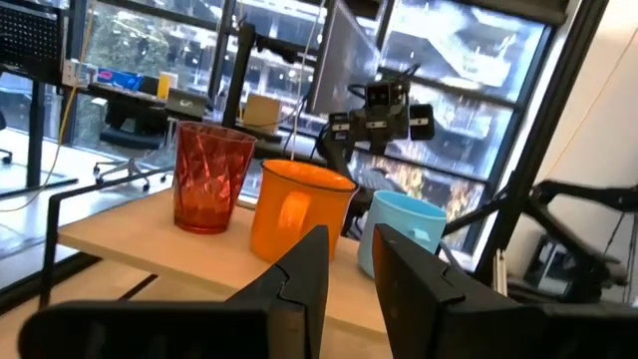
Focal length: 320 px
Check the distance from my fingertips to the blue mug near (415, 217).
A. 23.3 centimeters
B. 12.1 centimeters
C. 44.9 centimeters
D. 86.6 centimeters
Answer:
A
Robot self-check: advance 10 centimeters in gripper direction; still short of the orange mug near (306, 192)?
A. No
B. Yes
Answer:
B
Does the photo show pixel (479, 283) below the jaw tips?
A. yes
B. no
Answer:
A
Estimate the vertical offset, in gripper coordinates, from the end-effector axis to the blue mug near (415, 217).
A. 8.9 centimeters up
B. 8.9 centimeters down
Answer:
B
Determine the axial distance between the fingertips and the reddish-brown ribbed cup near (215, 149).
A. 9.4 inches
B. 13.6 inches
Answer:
A
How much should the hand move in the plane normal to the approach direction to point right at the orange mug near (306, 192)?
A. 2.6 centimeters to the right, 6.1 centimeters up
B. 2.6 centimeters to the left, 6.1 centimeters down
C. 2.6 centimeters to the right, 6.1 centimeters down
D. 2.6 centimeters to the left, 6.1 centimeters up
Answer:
B
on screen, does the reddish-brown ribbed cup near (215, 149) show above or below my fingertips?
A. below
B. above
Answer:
B
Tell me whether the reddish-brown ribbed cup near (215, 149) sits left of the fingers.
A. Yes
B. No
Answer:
A
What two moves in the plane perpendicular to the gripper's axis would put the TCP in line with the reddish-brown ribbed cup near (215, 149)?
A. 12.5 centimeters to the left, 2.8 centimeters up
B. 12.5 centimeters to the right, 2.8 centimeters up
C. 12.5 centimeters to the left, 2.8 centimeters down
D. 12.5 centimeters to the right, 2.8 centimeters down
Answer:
C
